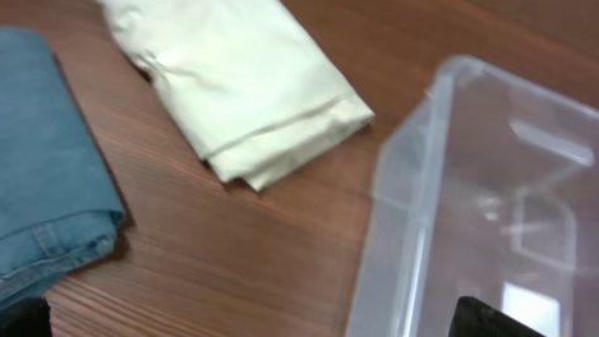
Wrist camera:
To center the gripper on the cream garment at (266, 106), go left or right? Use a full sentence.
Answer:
The cream garment at (266, 106) is positioned to the gripper's right.
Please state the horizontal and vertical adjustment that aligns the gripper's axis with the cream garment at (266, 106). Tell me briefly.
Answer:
You'd move 0.5 in to the right and 1.9 in down.
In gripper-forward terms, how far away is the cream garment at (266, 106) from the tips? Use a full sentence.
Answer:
The forward offset of the cream garment at (266, 106) from the gripper's fingertips along the tool axis is 12.3 in.
